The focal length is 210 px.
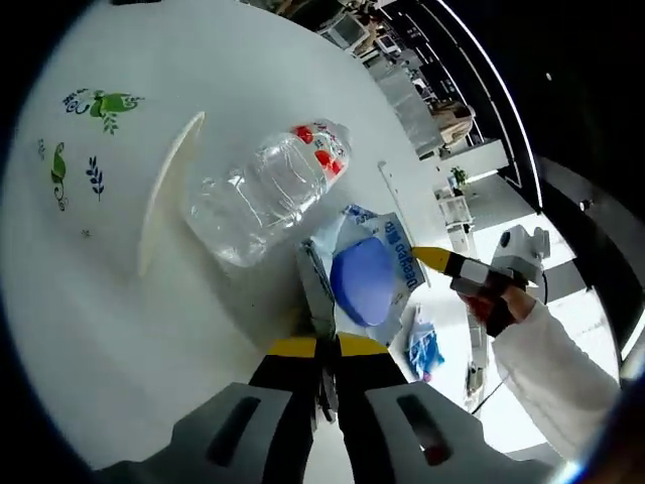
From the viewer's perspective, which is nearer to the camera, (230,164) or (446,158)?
(230,164)

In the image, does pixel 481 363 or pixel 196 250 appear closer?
pixel 196 250

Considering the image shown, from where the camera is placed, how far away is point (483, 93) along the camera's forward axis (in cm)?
334.9

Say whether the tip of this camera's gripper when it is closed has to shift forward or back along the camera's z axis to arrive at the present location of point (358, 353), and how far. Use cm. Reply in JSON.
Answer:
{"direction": "back", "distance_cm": 4.0}

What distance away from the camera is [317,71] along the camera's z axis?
0.996 feet

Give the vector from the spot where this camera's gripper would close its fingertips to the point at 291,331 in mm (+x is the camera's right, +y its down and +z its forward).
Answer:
(-24, 14, 16)

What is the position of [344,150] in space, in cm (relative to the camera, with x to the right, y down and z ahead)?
(1.1, -6.8, 15.2)

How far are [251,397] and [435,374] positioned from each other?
20.19 inches

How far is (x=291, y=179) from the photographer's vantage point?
0.358ft

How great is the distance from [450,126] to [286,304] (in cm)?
265.0

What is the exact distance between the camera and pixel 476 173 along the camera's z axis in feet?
15.365

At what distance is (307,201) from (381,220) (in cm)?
15.2

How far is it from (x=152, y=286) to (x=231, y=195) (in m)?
0.064

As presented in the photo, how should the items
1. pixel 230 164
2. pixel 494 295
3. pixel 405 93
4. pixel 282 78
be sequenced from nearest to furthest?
pixel 230 164 → pixel 494 295 → pixel 282 78 → pixel 405 93

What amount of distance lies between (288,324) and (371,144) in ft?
1.156

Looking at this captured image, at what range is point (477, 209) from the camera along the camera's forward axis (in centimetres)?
425.0

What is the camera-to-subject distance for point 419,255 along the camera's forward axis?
238mm

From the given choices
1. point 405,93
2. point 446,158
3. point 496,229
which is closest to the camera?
point 405,93

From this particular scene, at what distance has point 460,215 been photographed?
2.846 metres

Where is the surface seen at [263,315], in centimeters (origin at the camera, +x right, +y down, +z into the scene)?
(-4.2, 4.9, 12.7)

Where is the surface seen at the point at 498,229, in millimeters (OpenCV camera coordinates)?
(3464, -212, 3349)

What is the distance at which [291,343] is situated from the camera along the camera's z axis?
0.094 meters

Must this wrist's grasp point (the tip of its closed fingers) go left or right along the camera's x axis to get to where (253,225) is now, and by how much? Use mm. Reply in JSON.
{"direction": "left", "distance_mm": 35}

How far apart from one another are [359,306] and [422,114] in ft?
3.426

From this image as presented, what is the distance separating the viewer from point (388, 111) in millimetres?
653

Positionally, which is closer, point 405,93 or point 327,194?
point 327,194

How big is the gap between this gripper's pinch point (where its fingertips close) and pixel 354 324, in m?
0.032
